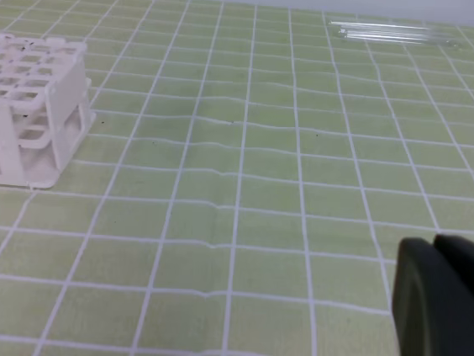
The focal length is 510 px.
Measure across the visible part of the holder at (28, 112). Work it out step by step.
Physical span ≈ 11.2 cm
Edges: (36, 39), (36, 188)
Span in pixels = 188 - 39 = 149 px
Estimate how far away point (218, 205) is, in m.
0.358
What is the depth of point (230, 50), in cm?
59.5
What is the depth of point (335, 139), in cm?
44.8
